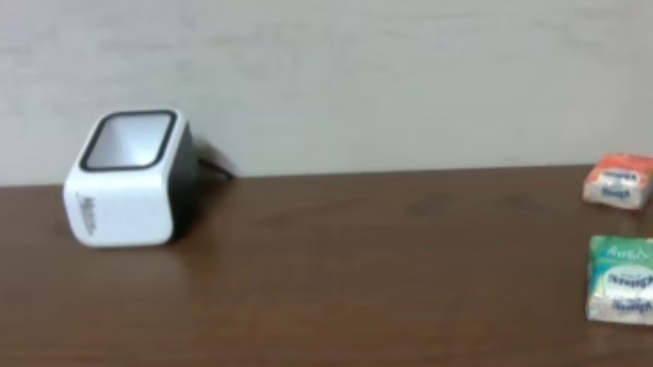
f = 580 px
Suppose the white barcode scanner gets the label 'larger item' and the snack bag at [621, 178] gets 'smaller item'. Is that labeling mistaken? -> no
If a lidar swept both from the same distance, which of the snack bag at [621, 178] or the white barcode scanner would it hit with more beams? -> the white barcode scanner
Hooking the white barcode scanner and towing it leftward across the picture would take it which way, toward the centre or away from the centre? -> away from the centre
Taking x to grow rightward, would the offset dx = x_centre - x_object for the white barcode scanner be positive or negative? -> positive
